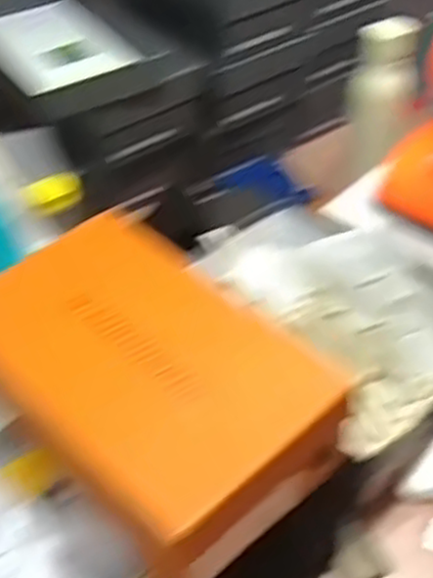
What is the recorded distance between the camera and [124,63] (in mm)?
942

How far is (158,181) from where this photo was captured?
3.292ft

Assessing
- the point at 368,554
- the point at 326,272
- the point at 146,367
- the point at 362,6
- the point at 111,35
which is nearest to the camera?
the point at 146,367

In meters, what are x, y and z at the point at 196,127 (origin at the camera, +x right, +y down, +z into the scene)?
(-0.025, -0.208, 0.989)

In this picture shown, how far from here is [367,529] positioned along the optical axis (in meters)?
0.68

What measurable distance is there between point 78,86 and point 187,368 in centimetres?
47.2

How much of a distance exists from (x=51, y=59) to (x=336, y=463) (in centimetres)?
64.2

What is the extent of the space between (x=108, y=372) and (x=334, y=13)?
775 millimetres

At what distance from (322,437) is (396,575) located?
21.3cm

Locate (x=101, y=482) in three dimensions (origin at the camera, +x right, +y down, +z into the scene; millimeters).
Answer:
(-80, 135, 516)

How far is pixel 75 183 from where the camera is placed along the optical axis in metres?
0.78

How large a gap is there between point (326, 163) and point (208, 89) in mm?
204

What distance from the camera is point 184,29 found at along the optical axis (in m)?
0.97

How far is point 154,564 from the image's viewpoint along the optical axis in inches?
19.69

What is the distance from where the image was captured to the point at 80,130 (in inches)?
37.57

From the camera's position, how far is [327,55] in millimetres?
1170

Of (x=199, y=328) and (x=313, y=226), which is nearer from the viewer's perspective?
(x=199, y=328)

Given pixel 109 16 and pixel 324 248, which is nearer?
pixel 324 248

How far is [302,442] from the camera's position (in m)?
0.52

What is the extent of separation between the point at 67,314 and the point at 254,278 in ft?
1.05

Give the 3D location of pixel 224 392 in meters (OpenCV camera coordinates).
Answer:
(0.006, 0.076, 0.546)

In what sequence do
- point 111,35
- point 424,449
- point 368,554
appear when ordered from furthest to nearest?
point 111,35 → point 424,449 → point 368,554
